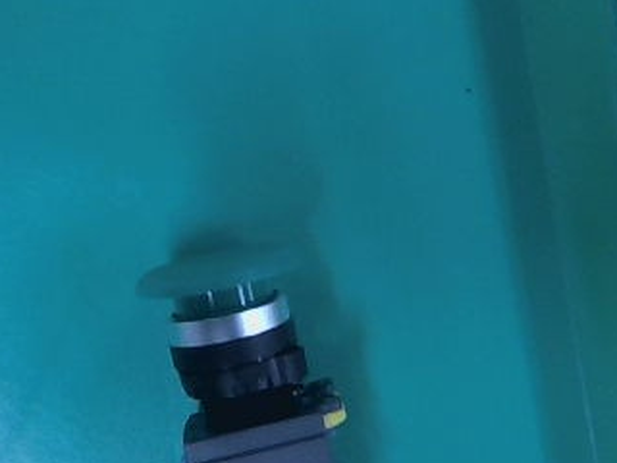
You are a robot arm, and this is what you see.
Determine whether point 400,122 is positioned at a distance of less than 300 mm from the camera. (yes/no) yes
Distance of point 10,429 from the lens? about 224 mm
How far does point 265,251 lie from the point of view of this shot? about 228 mm
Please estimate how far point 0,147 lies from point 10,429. about 71 mm
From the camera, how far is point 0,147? about 223 mm
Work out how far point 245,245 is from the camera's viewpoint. about 228 mm
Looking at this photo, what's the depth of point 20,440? about 224 mm
